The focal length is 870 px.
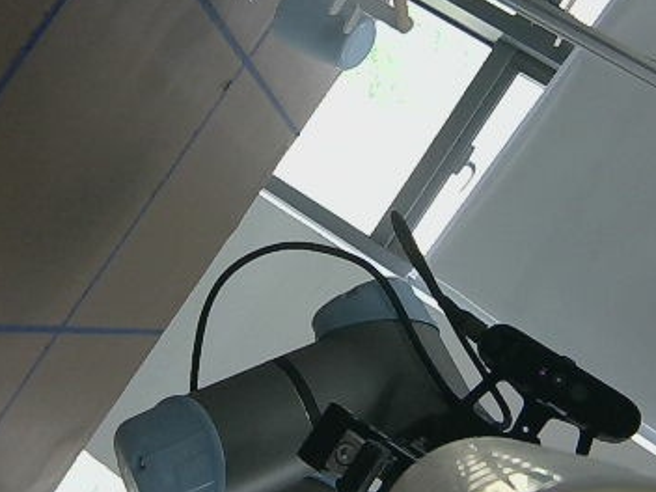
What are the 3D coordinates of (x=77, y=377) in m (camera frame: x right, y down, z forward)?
(-0.339, 0.177, 1.181)

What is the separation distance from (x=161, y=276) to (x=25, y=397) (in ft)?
0.862

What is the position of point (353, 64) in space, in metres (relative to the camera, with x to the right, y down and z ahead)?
(0.025, -0.182, 0.861)

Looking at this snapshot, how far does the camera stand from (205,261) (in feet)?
4.584

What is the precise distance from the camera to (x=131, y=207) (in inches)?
39.59

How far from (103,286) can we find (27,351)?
0.128m

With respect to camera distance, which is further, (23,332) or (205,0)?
(23,332)

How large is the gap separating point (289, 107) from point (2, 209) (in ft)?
2.058

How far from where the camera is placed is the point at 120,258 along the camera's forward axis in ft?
3.497

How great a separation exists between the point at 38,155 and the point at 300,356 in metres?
0.331

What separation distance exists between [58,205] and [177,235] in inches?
14.36

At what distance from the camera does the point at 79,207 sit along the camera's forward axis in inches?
35.03

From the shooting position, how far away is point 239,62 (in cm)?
103.5

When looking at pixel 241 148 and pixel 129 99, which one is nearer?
pixel 129 99

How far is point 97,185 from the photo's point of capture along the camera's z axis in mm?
897

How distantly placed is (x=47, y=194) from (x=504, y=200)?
6.555ft

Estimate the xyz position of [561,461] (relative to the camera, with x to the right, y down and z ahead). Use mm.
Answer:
(50, 46, 188)

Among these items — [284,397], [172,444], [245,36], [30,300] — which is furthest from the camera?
[245,36]

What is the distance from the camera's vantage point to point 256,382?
0.566 metres

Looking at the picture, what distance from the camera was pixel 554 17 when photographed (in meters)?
1.379

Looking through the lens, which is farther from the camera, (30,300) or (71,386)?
(71,386)

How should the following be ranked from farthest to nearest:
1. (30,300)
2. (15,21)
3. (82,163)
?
(30,300), (82,163), (15,21)

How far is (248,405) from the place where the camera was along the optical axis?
550mm
